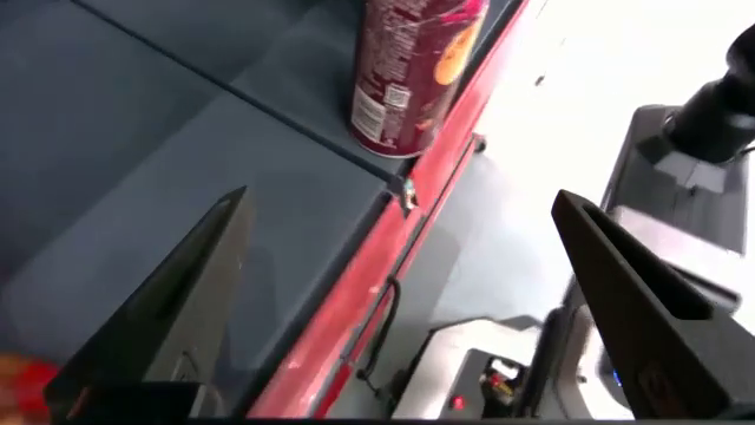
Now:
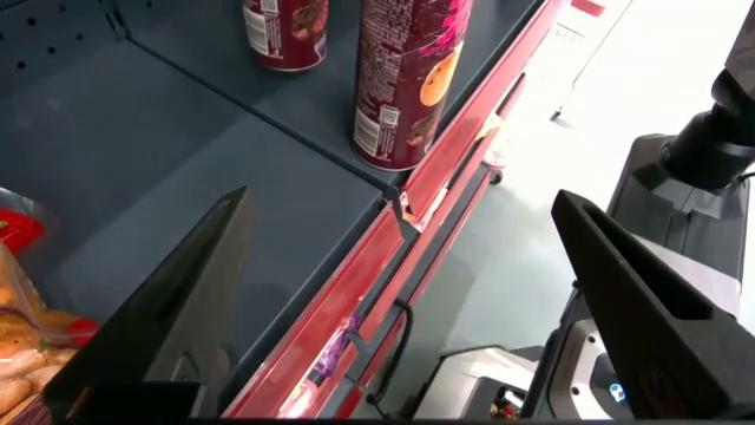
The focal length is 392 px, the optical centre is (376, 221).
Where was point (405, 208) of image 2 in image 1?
[411, 198]
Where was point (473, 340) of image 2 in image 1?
[461, 312]
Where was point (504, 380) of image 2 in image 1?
[492, 351]
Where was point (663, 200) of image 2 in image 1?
[666, 175]
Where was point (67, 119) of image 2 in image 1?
out of view
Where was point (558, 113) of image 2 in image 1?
[542, 78]
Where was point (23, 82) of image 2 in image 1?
out of view
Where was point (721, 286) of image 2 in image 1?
[723, 263]
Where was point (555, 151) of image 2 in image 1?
[538, 118]
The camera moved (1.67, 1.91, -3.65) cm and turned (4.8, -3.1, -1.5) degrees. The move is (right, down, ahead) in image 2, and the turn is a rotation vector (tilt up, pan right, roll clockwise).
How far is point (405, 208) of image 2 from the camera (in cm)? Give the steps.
In image 1: (411, 198)
Lens distortion: small
Corrected for the turn = (411, 198) rotated by (-4.8, 3.1, 1.5) degrees = (433, 232)
Disparity in x = 433 − 405 = 28 px
Pixels from centre = 433 − 376 = 57 px
Depth = (focal length × move right − pixels from centre × move ahead) ÷ disparity = (392 × 1.67 − 57 × (-3.65)) ÷ 28 = (654.64 − (-208.05)) ÷ 28 = 862.69 ÷ 28 = 30.8 cm
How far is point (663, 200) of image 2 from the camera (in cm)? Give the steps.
In image 1: (666, 175)
Lens distortion: small
Corrected for the turn = (666, 175) rotated by (-4.8, 3.1, 1.5) degrees = (699, 215)
Disparity in x = 699 − 663 = 36 px
Pixels from centre = 699 − 376 = 323 px
Depth = (focal length × move right − pixels from centre × move ahead) ÷ disparity = (392 × 1.67 − 323 × (-3.65)) ÷ 36 = (654.64 − (-1178.95)) ÷ 36 = 1833.59 ÷ 36 = 50.9 cm
